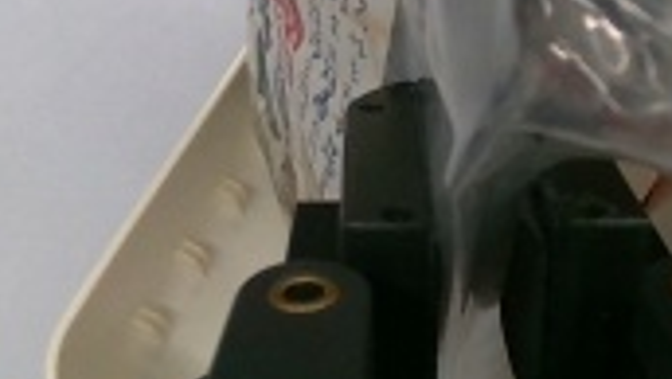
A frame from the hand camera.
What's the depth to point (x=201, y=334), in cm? 29.3
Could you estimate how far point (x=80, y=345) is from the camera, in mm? 249
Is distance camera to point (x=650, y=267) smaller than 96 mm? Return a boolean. True
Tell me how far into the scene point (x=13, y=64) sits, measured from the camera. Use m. 0.336
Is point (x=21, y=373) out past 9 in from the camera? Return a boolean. True
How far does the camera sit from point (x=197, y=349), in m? 0.292
